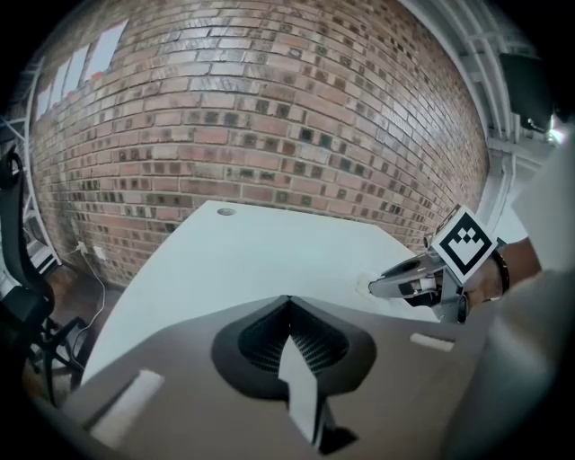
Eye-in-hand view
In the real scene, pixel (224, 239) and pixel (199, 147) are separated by 35.4 cm, point to point.
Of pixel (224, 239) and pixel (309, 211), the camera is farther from pixel (309, 211).
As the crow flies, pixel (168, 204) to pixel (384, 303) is 72.0 cm.
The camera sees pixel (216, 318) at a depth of 6.8 cm.
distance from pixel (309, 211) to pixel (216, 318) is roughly 53.0 cm
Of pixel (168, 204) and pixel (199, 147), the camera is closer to pixel (199, 147).
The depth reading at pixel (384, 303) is 19.5 cm.
